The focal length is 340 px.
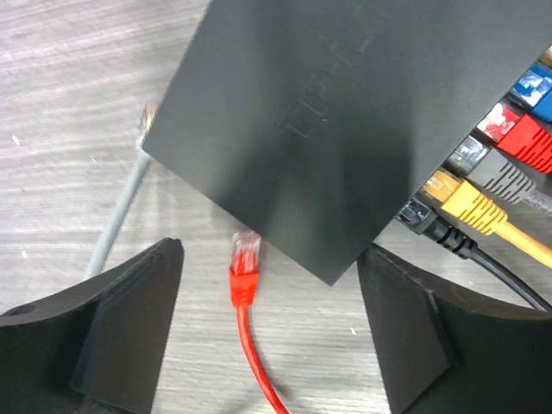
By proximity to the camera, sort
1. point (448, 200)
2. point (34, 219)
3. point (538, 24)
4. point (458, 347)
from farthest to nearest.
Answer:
point (34, 219) > point (448, 200) > point (538, 24) > point (458, 347)

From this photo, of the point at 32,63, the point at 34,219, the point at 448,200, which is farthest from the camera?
the point at 34,219

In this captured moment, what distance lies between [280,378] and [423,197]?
13.1 centimetres

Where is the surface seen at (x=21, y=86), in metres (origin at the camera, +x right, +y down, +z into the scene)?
(-0.132, -0.063, 0.173)

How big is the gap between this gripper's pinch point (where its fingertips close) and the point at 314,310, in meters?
0.05

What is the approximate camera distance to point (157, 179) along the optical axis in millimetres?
172

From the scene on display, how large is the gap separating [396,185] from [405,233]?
38 mm

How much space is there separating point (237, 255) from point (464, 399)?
11.2 cm

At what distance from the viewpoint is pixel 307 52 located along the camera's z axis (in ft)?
0.38

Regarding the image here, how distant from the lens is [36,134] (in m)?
0.18

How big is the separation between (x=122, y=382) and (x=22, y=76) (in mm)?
165

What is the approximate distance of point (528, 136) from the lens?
115 mm

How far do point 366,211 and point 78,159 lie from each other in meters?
0.15

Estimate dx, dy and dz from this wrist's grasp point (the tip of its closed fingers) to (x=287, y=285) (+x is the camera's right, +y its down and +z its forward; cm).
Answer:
(0.9, 2.1, 2.4)

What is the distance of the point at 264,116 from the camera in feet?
0.41

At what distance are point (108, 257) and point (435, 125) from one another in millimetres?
181

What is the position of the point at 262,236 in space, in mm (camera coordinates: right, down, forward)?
(-6, 12, 142)

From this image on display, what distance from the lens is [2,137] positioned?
0.610ft

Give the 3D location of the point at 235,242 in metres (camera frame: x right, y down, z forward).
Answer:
(-0.021, 0.017, 0.169)

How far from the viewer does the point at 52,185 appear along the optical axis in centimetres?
18.8

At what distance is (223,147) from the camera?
0.13 meters

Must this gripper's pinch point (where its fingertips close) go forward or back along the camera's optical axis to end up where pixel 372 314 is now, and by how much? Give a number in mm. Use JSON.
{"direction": "back", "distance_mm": 21}

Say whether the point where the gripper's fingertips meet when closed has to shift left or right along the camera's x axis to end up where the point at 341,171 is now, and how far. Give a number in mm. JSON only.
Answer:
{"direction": "right", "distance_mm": 27}

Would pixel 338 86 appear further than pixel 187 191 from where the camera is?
No

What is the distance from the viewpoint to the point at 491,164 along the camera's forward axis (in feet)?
0.39

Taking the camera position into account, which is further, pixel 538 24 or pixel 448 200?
pixel 448 200
